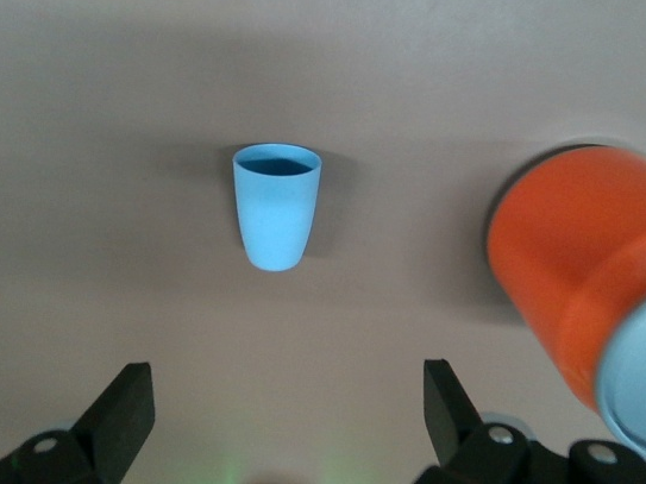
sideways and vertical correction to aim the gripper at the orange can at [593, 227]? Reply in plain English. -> Go 20.8 centimetres to the right and 2.1 centimetres up.
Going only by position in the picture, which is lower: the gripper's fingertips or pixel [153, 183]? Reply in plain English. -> The gripper's fingertips are lower in the picture.
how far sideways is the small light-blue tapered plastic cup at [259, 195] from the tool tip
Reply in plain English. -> 3.8 centimetres to the left, more or less.
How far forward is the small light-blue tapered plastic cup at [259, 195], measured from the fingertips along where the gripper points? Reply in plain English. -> 23.7 centimetres ahead.
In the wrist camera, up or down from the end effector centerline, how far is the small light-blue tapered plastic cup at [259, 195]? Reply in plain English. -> 3.7 centimetres up.
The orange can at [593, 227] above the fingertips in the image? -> Yes.
